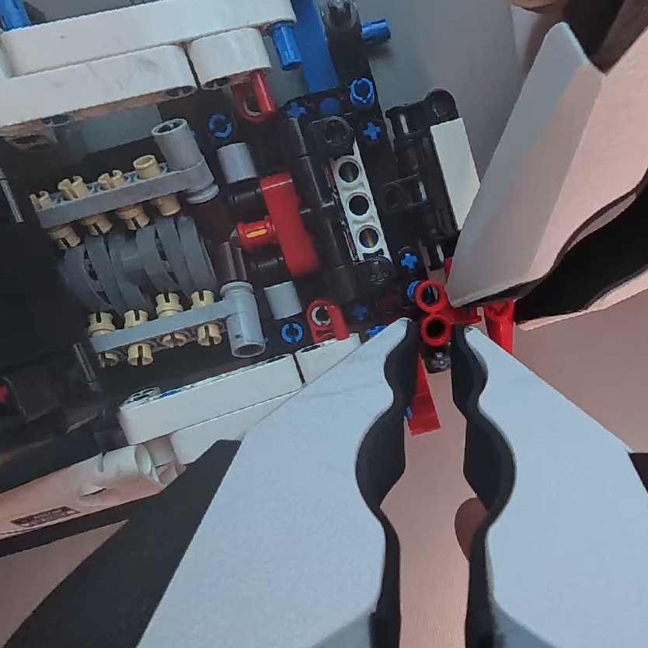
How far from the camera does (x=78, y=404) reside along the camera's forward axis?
0.14 meters

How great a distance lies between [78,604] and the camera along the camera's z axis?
0.07 metres

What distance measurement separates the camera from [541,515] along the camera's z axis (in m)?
0.08

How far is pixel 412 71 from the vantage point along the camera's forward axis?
171mm

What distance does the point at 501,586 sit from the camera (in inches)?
2.68

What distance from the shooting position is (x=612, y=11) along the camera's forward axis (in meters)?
0.08
